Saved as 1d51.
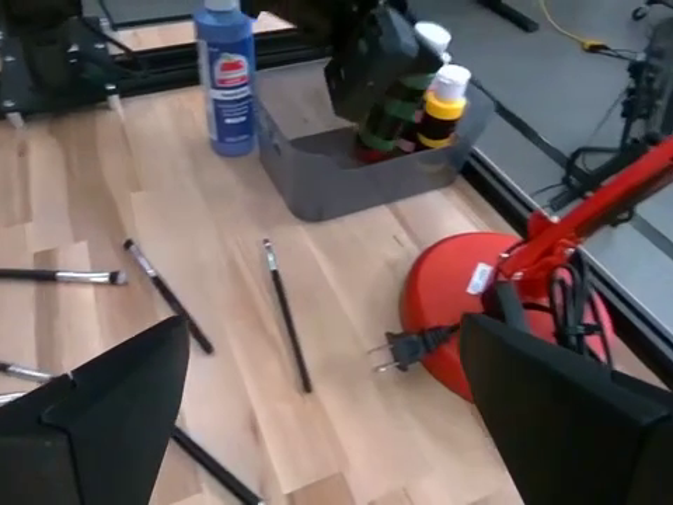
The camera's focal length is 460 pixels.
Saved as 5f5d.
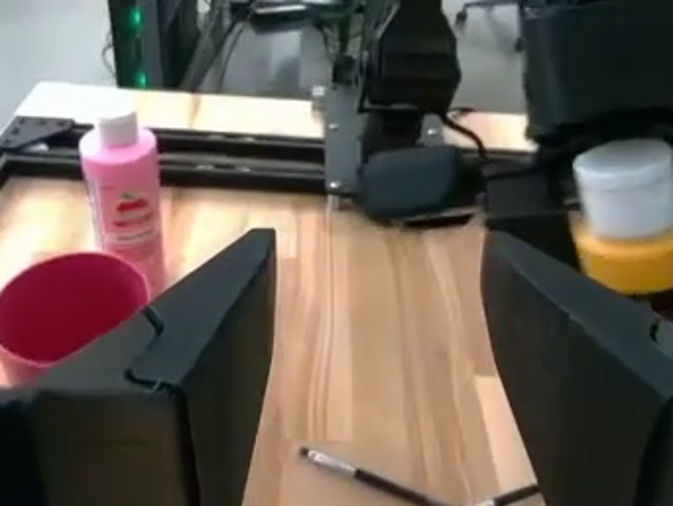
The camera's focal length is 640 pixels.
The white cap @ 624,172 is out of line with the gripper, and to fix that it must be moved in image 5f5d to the left.
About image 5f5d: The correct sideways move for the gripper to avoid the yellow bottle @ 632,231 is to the left.
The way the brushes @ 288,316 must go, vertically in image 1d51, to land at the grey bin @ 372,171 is up.
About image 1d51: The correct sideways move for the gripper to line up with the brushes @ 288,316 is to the left.
